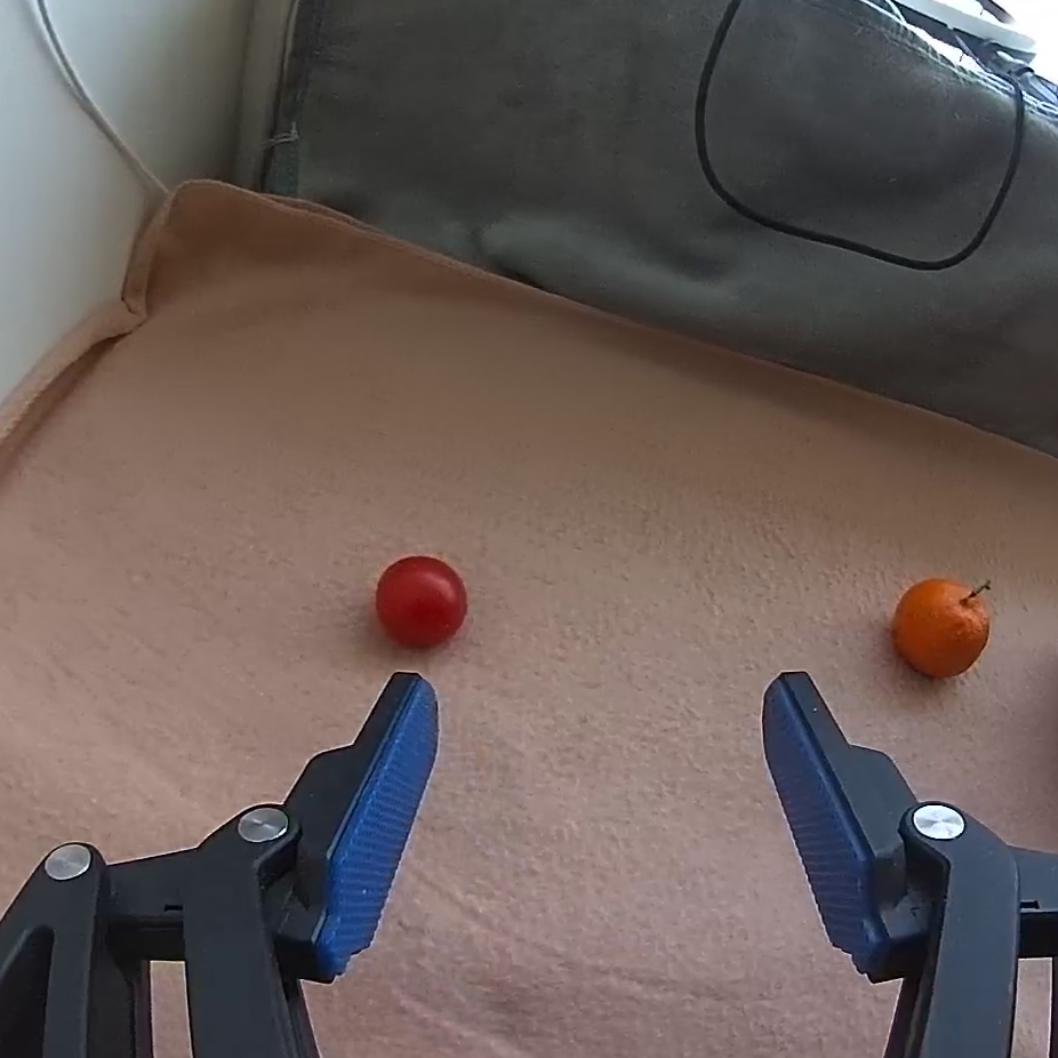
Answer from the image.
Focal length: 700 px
Exceeds 1 cm in width: the small tomato? Write 1 for yes and 0 for no.
=> 1
